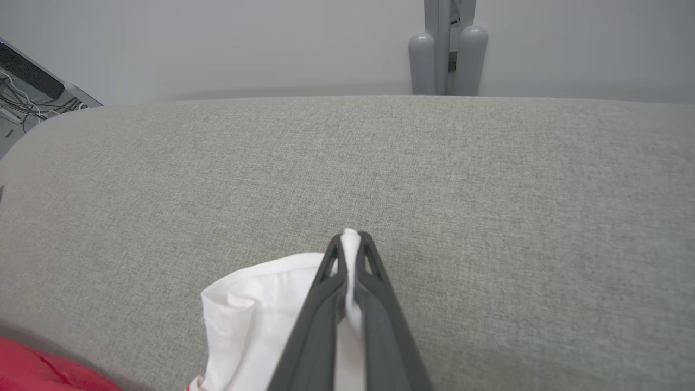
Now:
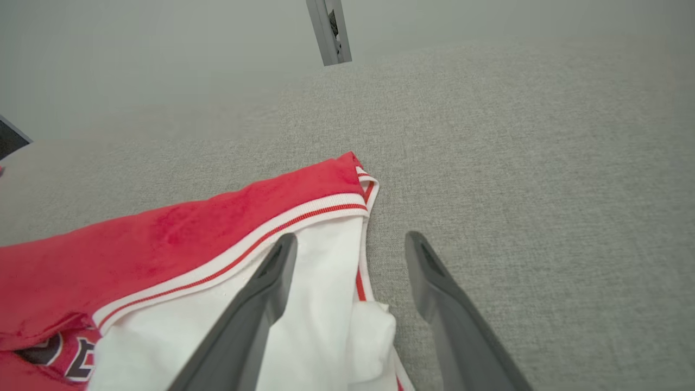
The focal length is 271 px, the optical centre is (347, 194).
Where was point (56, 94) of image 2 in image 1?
[63, 22]
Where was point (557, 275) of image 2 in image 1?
out of view
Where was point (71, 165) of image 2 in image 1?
[53, 260]
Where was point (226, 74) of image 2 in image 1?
[270, 17]
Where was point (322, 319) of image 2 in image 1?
out of view
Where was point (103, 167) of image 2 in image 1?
[85, 308]
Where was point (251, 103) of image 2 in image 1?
[309, 238]
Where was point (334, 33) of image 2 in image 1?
out of view
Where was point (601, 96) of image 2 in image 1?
out of view
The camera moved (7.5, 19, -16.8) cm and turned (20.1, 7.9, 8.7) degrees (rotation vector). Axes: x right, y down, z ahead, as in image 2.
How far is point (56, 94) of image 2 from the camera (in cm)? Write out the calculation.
Match in image 1: (63, 22)
Lens distortion: too large to triangulate
Depth ~ 67.8 cm
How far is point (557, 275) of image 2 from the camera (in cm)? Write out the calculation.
Match in image 1: out of view, so can't triangulate
Depth ~ 12.2 cm
